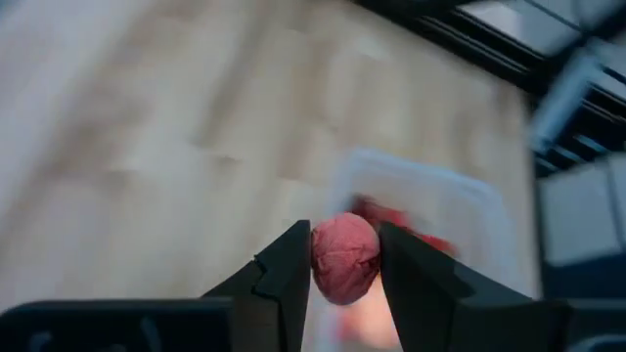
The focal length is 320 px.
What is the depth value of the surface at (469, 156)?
40.4 centimeters
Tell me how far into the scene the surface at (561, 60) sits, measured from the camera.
45.0 centimeters
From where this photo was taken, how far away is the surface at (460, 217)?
36.5 centimeters
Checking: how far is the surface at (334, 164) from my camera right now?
33.6 centimeters
